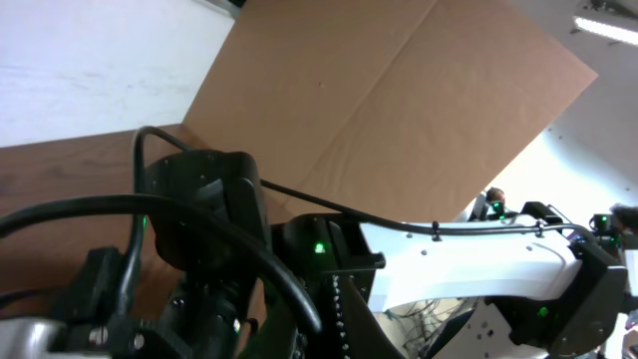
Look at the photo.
Question: Which object lies further away from the lens, the point at (x=367, y=261) or the point at (x=340, y=24)?
Answer: My answer is the point at (x=340, y=24).

Question: Which object lies further away from the lens, the point at (x=560, y=169) or the point at (x=373, y=18)?
Answer: My answer is the point at (x=560, y=169).

Question: Which object lies further away from the lens, the point at (x=469, y=90) or the point at (x=55, y=57)?
Answer: My answer is the point at (x=469, y=90).

Question: Say the depth of the point at (x=309, y=15). In mm, please.
Answer: Its depth is about 848 millimeters.

Question: How far apart are the point at (x=469, y=90) and the point at (x=340, y=24) in real space, point to point, in mm?
Answer: Somewhere around 367 millimeters.

